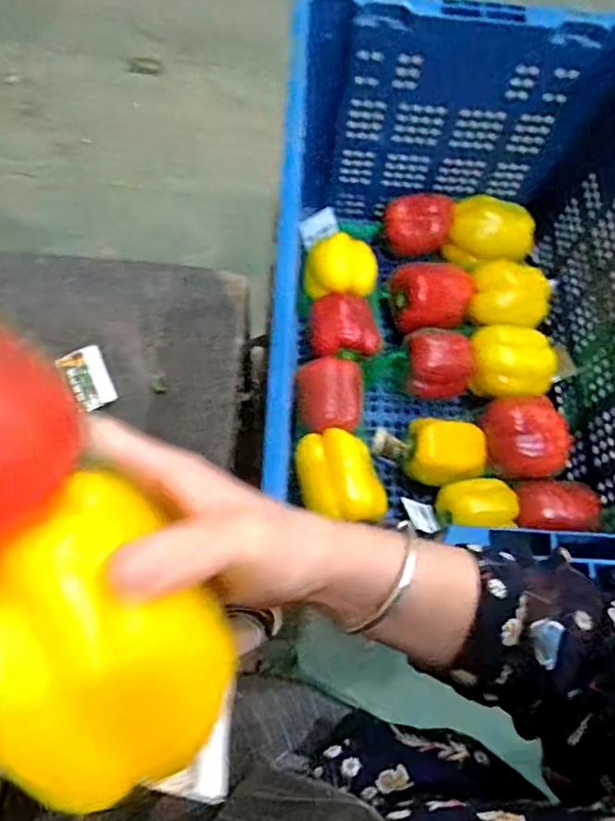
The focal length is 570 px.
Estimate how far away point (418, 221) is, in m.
0.754
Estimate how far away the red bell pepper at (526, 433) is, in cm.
67.7
